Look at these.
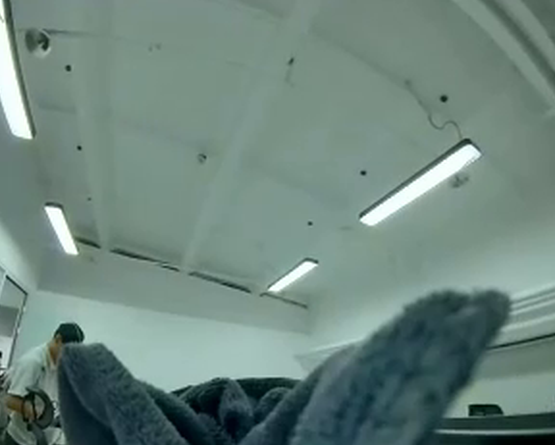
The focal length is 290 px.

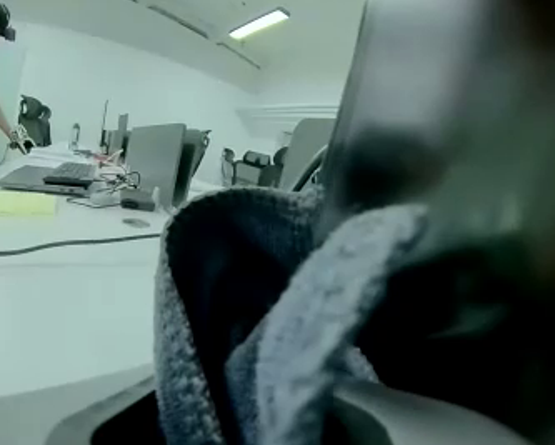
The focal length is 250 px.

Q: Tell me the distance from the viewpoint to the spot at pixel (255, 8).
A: 326 centimeters, roughly.
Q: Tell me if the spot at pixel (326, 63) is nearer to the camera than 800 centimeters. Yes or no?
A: Yes.
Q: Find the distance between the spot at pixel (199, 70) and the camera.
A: Its depth is about 425 centimeters.
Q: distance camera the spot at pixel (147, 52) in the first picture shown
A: I'd say 214 centimeters.
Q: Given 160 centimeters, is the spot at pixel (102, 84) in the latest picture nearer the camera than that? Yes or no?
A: No.
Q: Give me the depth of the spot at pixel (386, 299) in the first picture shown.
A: Around 416 centimeters.
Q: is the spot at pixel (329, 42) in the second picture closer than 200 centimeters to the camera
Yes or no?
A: No.
